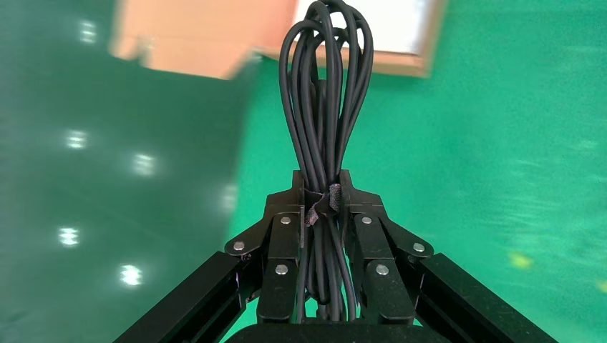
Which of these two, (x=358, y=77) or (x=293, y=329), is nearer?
(x=293, y=329)

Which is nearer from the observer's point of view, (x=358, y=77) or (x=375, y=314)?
(x=375, y=314)

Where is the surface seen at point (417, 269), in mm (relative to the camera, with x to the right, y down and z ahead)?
(37, 31, 102)

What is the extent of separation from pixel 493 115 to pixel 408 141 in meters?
0.079

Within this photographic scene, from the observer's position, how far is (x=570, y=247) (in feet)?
0.892

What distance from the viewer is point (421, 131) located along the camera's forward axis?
315 mm

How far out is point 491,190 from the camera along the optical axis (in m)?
0.294

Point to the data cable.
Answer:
[325, 93]

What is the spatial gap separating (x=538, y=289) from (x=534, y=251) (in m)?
0.036

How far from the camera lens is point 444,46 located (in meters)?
0.297

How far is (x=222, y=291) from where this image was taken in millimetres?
94

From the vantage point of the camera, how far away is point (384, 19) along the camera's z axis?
305 mm

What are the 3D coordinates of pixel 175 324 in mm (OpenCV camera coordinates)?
(-32, 37, 76)

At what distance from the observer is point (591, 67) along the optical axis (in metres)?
0.251

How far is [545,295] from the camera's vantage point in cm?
28.5

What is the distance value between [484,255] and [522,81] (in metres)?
0.166

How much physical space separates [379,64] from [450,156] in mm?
116

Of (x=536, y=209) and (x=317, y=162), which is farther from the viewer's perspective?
(x=536, y=209)
